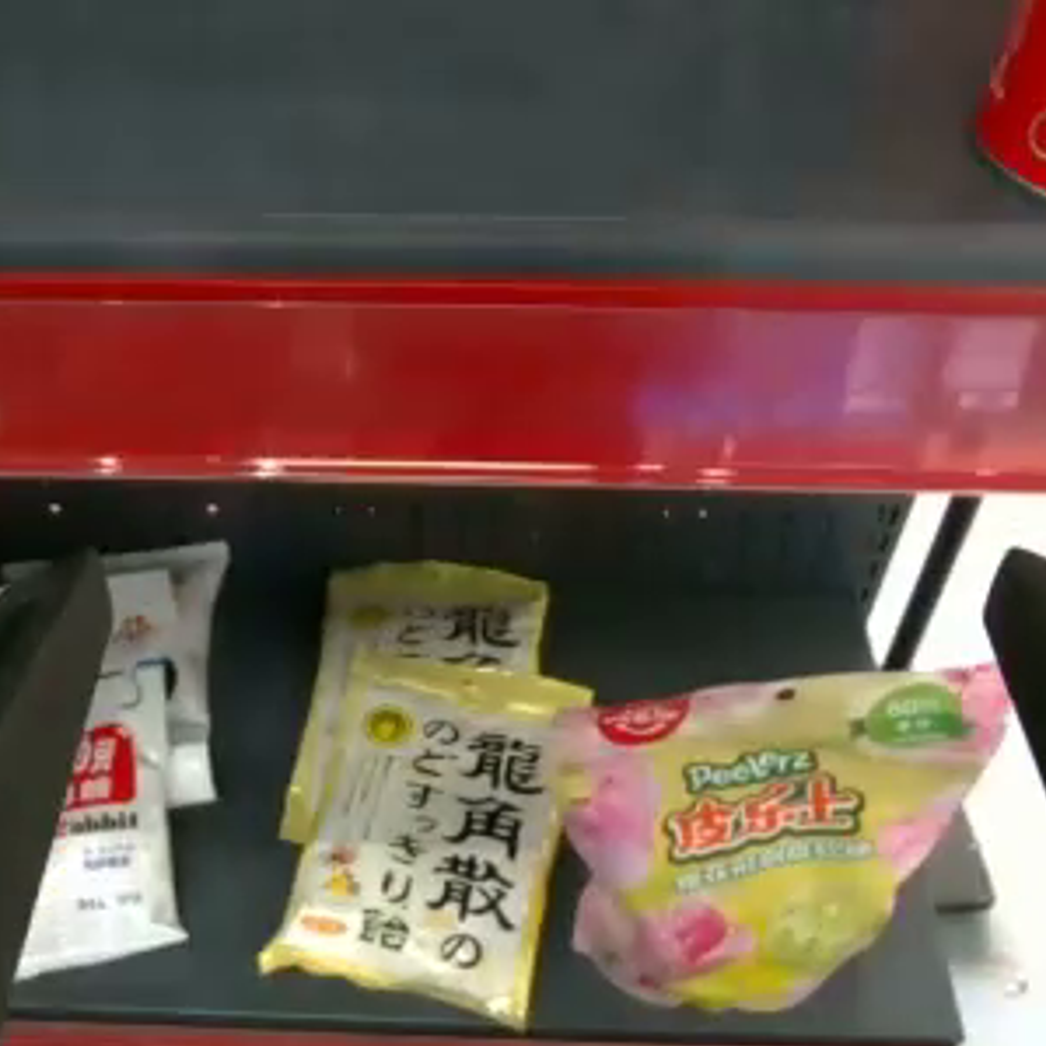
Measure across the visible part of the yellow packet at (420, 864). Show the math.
Real size: about 18.0 cm
Edge pixels: (392, 989), (465, 668)
Size in pixels = sqrt((465 - 392)^2 + (989 - 668)^2) = 329 px
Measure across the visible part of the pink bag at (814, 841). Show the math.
Real size: about 15.5 cm
Edge pixels: (585, 865), (950, 827)
Size in pixels = sqrt((950 - 585)^2 + (865 - 827)^2) = 367 px
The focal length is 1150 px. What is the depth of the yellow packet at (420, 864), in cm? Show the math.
Distance = focal length * real size / size in pixels = 1150 * 18.0 / 329 = 62.9 cm
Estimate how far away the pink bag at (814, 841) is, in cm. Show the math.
Distance = focal length * real size / size in pixels = 1150 * 15.5 / 367 = 48.6 cm
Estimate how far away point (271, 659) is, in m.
0.694
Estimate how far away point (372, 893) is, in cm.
57.1
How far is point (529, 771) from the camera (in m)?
0.620
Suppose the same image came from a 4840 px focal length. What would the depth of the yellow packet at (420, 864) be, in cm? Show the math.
Distance = focal length * real size / size in pixels = 4840 * 18.0 / 329 = 264.8 cm
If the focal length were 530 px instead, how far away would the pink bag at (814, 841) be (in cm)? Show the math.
Distance = focal length * real size / size in pixels = 530 * 15.5 / 367 = 22.4 cm
